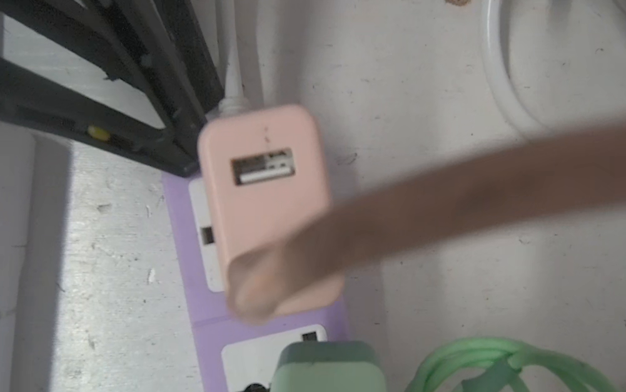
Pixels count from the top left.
[request] What's the camera's distance to the surface at (103, 1)?
[reply] ~0.101 m
[request] Tell me the distance from the viewpoint to the surface at (22, 79).
[reply] ~0.107 m
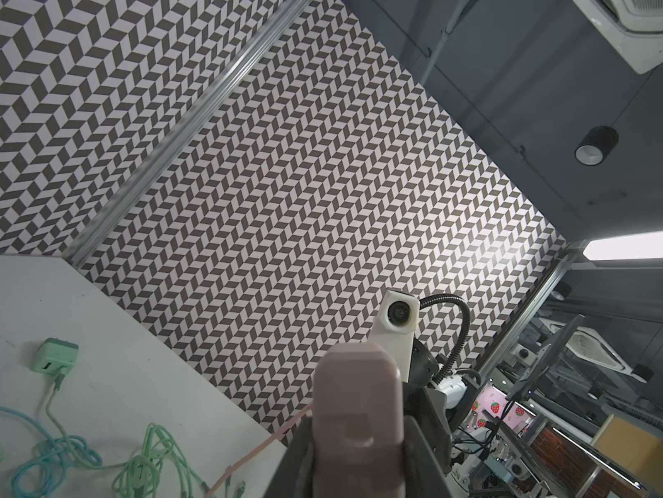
[request] What's the camera's distance to the surface at (441, 243)?
[reply] ~0.801 m
[request] Tell me the distance from the viewpoint to the surface at (263, 72).
[reply] ~0.814 m
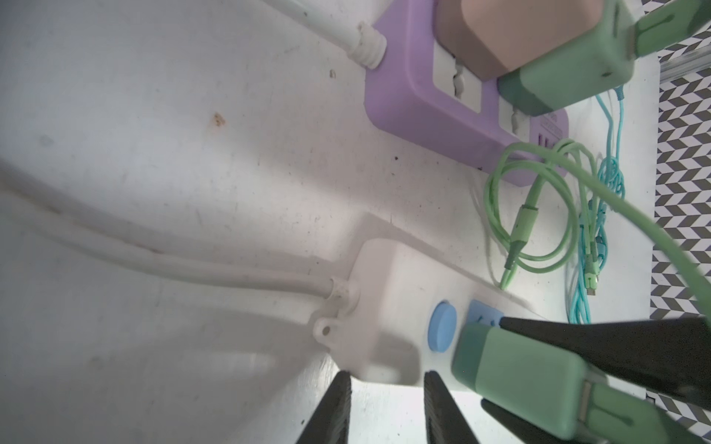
[request] What's the camera's distance to the surface at (404, 343)?
[reply] ~0.094 m
[request] Tell me the distance from the viewpoint to the surface at (562, 372).
[reply] ~0.087 m
